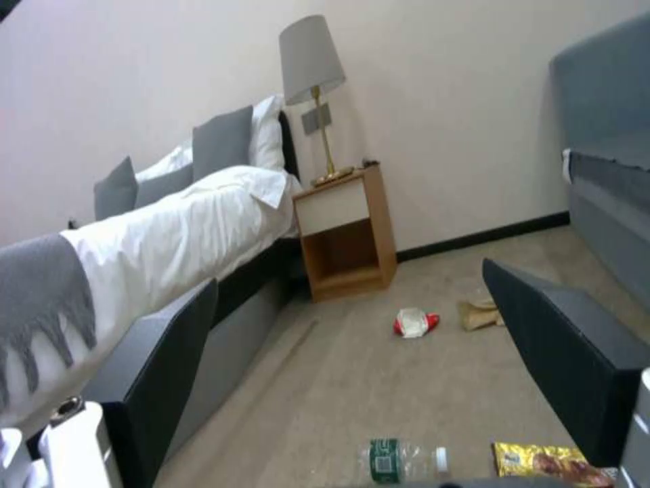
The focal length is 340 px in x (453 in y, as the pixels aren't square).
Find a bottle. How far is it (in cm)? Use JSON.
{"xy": [389, 461], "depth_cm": 63.8}
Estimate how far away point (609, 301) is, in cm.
94.3
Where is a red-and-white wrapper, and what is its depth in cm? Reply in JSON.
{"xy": [412, 324], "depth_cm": 114.1}
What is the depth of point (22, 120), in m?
2.800
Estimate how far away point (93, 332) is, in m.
0.748
